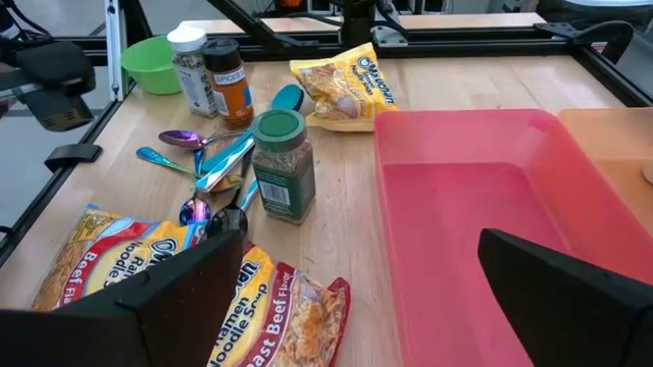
which one closer to camera, the green-lidded jar or the snack at (341, 81)? the green-lidded jar
Not the length, the width: how wide is the green-lidded jar in centimeters? 5.2 centimetres
Find the distance between the small bottle at (187, 39) and the snack at (341, 81). (in centimeters) 18.9 centimetres
